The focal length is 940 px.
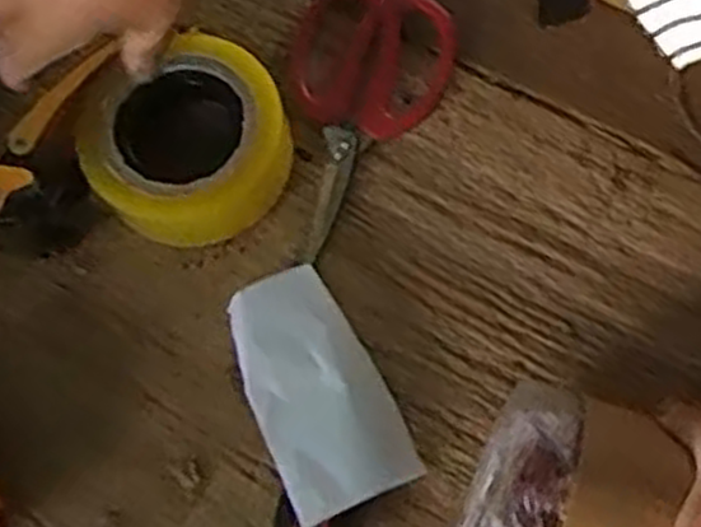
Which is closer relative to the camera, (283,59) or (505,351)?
(505,351)

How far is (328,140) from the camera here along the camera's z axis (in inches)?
21.93

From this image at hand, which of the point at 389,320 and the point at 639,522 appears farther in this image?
the point at 389,320

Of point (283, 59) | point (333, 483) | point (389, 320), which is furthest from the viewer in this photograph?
point (283, 59)

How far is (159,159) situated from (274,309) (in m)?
0.117

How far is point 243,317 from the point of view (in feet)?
1.670

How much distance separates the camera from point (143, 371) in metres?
0.530

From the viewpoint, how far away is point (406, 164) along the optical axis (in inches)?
22.06

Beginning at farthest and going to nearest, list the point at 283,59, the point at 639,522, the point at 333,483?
the point at 283,59, the point at 333,483, the point at 639,522

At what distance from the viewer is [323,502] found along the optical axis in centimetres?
47.4

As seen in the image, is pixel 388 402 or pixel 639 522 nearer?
pixel 639 522

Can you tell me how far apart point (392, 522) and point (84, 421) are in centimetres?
17.8

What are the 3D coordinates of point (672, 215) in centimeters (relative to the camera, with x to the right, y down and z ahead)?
(18.8, -2.8, 53.6)

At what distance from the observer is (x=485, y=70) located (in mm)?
583

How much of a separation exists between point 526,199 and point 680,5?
0.501ft

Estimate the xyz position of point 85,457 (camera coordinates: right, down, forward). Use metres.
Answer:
(-0.141, 0.104, 0.515)

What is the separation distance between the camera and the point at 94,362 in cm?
53.4

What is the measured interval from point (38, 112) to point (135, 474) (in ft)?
0.660

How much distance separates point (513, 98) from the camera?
0.575 metres

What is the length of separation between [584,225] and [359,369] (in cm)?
15.8

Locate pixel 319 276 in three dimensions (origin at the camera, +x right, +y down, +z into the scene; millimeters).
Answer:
(-17, 7, 529)

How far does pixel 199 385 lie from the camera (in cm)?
52.3

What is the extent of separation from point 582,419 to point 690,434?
0.047 m
